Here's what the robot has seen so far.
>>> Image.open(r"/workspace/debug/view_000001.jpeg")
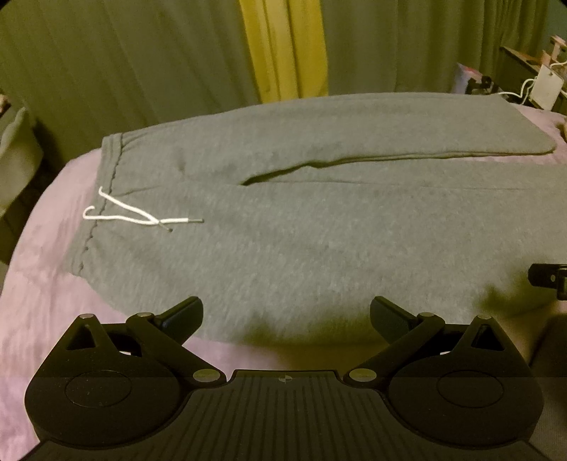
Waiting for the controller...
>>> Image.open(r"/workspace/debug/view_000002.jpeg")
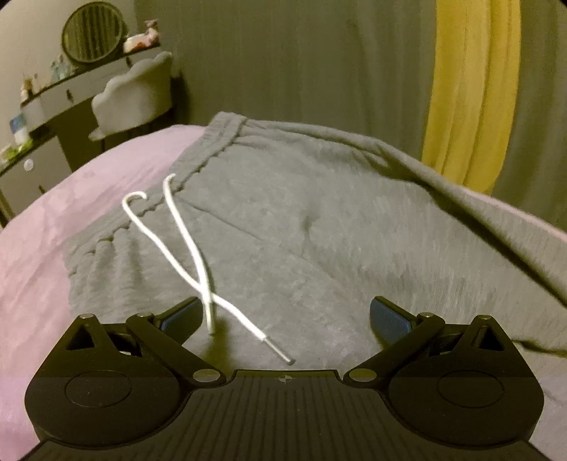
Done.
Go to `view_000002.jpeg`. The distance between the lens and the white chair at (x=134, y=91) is 95 cm.
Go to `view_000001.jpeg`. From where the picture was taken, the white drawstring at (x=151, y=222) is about 35 cm away.
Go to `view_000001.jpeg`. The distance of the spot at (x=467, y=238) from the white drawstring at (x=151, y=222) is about 41 cm.
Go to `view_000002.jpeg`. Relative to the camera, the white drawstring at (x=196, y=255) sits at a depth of 20 cm.
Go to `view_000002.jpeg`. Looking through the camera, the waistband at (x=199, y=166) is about 29 cm away.
